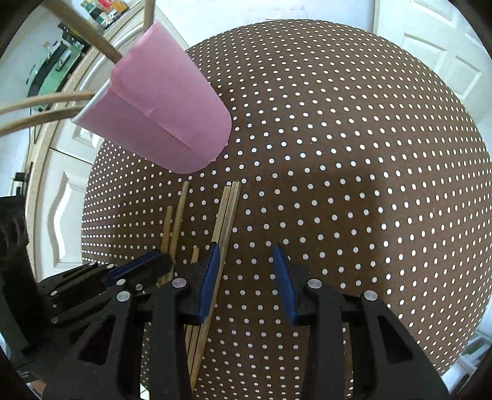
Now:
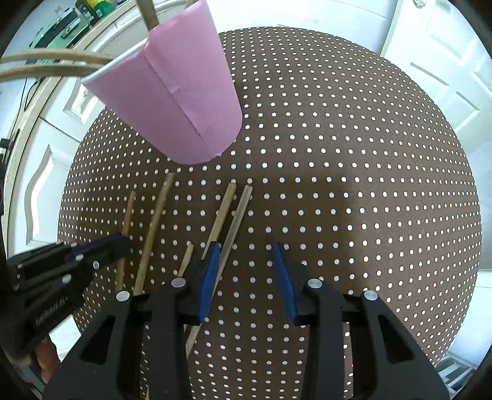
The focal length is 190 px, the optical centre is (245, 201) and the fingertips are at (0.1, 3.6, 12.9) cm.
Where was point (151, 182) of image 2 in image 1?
[157, 195]
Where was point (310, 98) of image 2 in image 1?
[295, 88]
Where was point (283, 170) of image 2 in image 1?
[275, 165]
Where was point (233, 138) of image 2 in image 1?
[224, 141]
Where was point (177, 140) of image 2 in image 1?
[169, 154]
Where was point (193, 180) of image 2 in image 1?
[193, 187]
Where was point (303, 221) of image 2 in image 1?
[301, 214]
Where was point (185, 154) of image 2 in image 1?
[181, 164]
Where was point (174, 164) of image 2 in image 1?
[175, 175]
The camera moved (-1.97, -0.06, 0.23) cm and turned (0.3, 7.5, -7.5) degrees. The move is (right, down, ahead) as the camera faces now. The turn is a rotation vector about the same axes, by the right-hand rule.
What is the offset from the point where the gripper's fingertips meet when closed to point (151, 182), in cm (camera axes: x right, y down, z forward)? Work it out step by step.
Match in image 1: (157, 195)
Lens distortion: small
With the camera's turn undone = (157, 195) rotated by (-0.3, -7.5, 7.5) degrees = (126, 182)
Shift in x = 126 − 151 = -25 px
Pixels from centre = 126 − 245 = -119 px
Depth = (focal length × move right − pixels from centre × move ahead) ÷ shift = (190 × (-1.97) − (-119) × 0.23) ÷ (-25) = (-374.3 − (-27.37)) ÷ (-25) = -346.93 ÷ (-25) = 13.9 cm
Right of the camera ≈ -7.6 cm
Down from the camera ≈ -1.5 cm
Offset = (right, down, depth) − fingertips = (-7.6, -1.5, 13.9) − (0.1, 3.6, 12.9) = (-7.7, -5.1, 1.0) cm
If I closed now, would that point be between the fingertips? no
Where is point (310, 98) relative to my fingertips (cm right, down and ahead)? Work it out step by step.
Match in image 1: (295, 88)
Lens distortion: large, but it mostly cancels out here
With the camera's turn undone = (295, 88) rotated by (-0.3, -7.5, 7.5) degrees = (283, 98)
Shift in x = 283 − 310 = -27 px
Pixels from centre = 283 − 245 = 38 px
Depth = (focal length × move right − pixels from centre × move ahead) ÷ shift = (190 × (-1.97) − 38 × 0.23) ÷ (-27) = (-374.3 − 8.74) ÷ (-27) = -383.04 ÷ (-27) = 14.2 cm
Right of the camera ≈ 5.7 cm
Down from the camera ≈ -9.0 cm
Offset = (right, down, depth) − fingertips = (5.7, -9.0, 14.2) − (0.1, 3.6, 12.9) = (5.6, -12.6, 1.3) cm
If I closed now, would that point be between the fingertips? no
